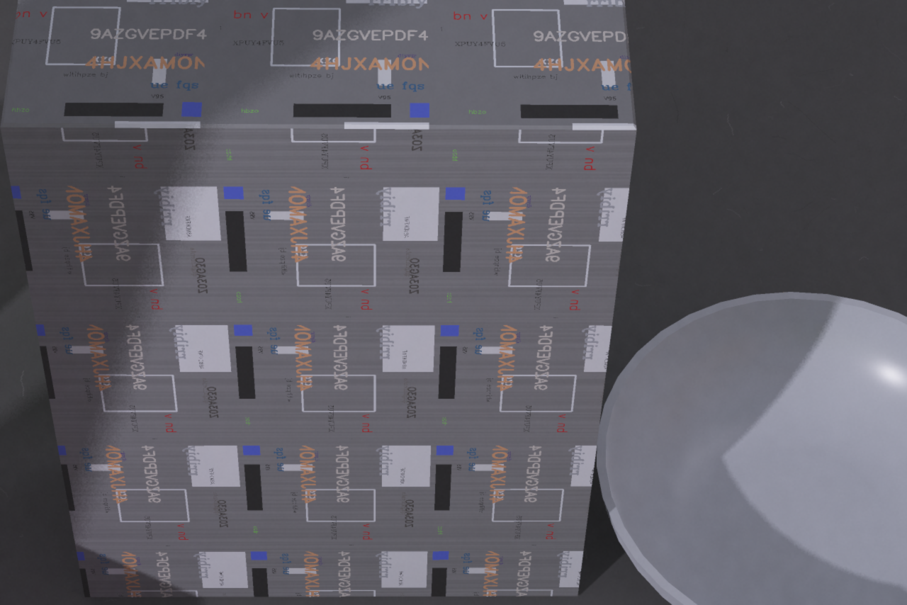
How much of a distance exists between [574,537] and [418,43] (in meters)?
0.199

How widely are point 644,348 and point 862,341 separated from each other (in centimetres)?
8.0

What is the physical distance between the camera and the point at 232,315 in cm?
65.8

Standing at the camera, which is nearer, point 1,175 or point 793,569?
point 793,569

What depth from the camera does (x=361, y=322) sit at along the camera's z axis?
66.2 centimetres

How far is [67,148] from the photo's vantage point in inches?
23.77

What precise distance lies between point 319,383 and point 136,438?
0.202 feet

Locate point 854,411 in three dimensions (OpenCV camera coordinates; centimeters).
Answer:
(14.0, 3.8, 81.8)

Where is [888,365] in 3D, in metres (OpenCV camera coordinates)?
(0.151, 0.022, 0.815)

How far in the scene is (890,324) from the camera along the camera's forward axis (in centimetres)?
81.0

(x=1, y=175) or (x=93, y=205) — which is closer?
(x=93, y=205)

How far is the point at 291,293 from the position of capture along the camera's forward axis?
0.651 meters

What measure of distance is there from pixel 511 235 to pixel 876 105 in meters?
0.332

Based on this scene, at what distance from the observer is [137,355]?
67.2 centimetres

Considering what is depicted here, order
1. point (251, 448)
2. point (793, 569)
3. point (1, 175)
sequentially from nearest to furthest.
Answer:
point (251, 448) → point (793, 569) → point (1, 175)

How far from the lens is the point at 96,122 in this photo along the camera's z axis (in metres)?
0.598

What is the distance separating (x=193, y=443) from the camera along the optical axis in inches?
27.78

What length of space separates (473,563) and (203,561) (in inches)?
3.44

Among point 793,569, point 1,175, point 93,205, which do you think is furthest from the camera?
point 1,175

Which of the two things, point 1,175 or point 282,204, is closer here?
point 282,204

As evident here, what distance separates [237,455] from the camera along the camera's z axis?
71.1 cm

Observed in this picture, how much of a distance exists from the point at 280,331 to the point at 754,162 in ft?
0.972

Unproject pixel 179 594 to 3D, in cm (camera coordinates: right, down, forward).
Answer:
(-9.0, 9.6, 77.1)
